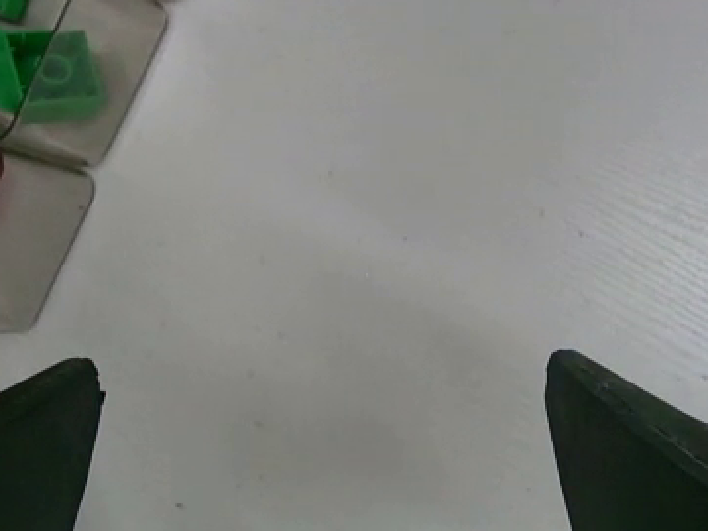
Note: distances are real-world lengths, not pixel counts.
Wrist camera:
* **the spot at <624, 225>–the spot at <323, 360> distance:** 121mm
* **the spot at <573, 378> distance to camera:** 131mm
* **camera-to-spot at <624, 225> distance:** 273mm
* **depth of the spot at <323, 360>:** 298mm
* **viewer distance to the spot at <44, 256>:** 316mm
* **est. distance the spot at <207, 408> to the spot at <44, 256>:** 91mm
